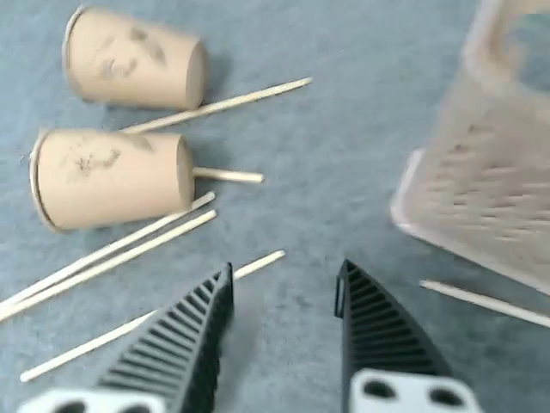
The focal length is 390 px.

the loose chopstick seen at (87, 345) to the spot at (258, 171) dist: 16 centimeters
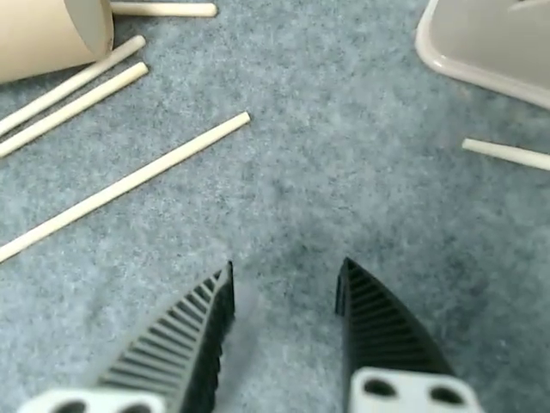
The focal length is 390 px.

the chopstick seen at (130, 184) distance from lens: 16 centimeters
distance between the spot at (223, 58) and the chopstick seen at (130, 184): 7 centimeters
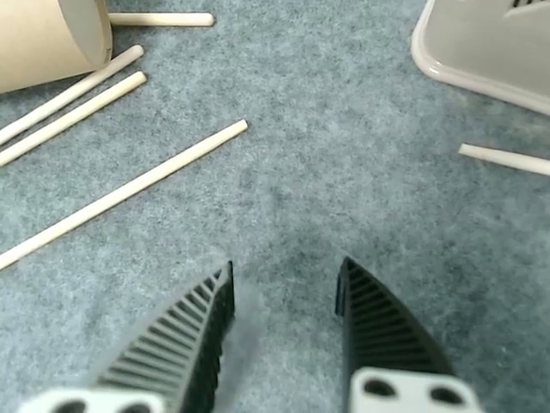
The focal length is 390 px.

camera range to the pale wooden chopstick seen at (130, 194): 17 centimeters
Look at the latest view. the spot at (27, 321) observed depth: 16 centimeters
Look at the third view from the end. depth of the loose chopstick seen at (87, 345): 25 centimeters
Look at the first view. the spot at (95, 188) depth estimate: 22 centimeters
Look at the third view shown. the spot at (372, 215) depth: 16 centimeters
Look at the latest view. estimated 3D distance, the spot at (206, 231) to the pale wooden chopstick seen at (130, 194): 4 centimeters
